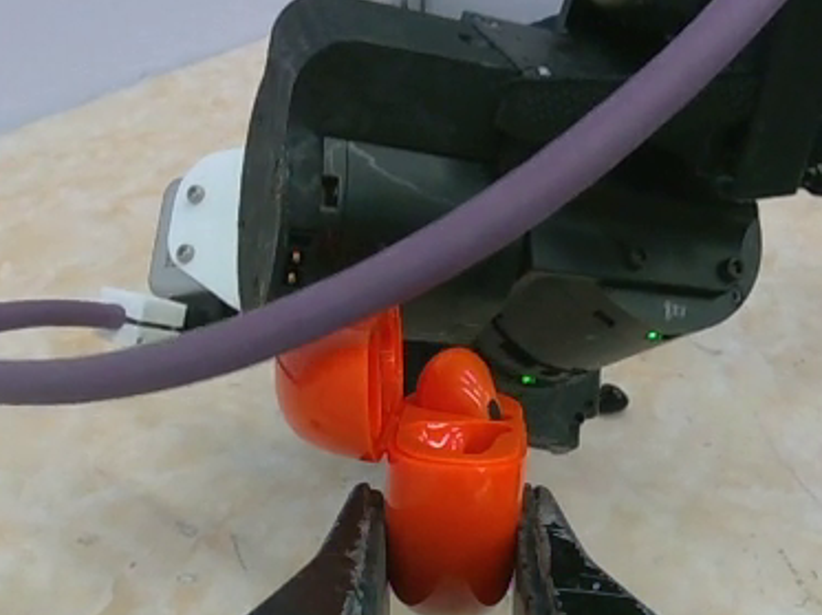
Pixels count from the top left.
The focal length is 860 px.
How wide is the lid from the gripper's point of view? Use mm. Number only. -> 19
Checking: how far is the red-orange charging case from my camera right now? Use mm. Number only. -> 125
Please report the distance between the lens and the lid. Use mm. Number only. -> 118
